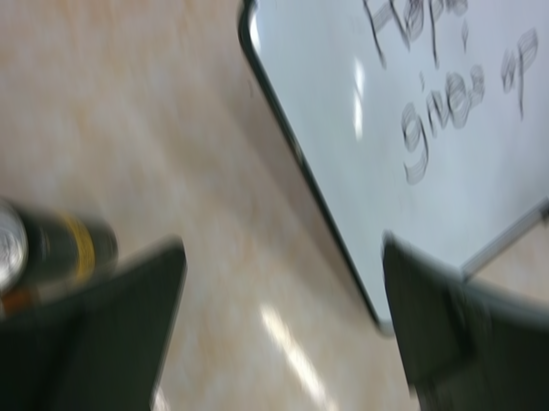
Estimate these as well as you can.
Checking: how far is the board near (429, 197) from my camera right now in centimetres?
27.7
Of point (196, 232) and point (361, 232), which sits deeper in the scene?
point (196, 232)
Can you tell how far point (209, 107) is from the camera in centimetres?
36.4
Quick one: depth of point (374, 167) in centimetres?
24.5
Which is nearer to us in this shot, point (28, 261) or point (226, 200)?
point (28, 261)
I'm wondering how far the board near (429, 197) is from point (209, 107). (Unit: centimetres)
24.0
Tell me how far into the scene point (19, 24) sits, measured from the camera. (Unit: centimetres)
36.0
